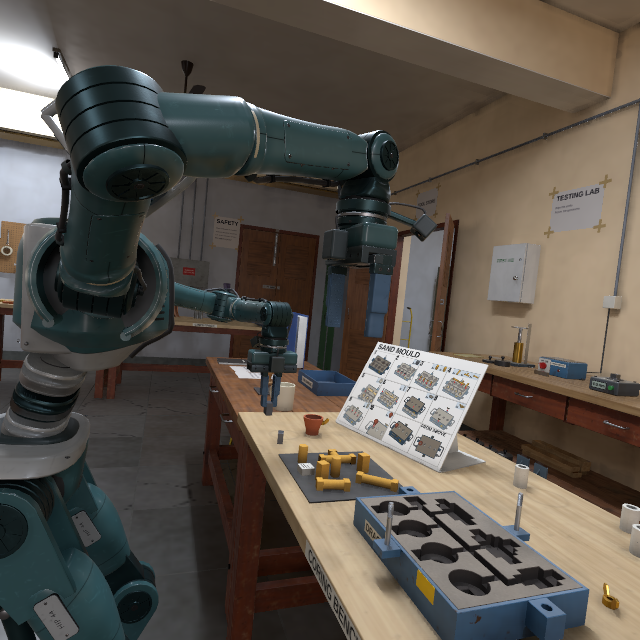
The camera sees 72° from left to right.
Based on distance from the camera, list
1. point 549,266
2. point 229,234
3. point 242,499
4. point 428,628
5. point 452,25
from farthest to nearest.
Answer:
1. point 229,234
2. point 549,266
3. point 452,25
4. point 242,499
5. point 428,628

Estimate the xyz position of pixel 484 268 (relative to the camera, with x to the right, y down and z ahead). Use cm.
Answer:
(151.0, -47.3, 403.7)

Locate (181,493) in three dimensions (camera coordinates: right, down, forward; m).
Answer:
(-0.790, 0.990, 2.508)

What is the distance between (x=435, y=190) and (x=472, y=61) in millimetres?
2209

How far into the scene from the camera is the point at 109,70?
330 millimetres

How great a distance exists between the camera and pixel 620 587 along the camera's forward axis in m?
0.677

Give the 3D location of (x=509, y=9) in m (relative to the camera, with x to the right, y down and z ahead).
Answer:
(1.143, -1.872, 2.651)

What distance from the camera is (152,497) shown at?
242.9 cm

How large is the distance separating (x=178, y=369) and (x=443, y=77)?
402.0 cm

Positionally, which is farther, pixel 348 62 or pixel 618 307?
pixel 348 62

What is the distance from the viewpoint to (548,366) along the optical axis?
8.947 ft

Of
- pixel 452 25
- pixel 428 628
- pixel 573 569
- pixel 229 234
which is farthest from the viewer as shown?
pixel 229 234

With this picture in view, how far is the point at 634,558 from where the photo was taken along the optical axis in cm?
76.6

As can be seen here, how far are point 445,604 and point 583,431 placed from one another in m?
2.980

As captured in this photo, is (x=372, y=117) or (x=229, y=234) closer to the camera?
(x=372, y=117)

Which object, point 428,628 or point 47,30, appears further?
point 47,30

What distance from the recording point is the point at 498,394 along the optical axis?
276.1 cm

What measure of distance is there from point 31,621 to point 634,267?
10.728ft

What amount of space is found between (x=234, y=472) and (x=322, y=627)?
1388 mm

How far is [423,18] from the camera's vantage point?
247.0 cm

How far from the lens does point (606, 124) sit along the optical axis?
2.995 m

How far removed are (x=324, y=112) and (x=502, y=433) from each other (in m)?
3.631

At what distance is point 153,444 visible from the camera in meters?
3.208
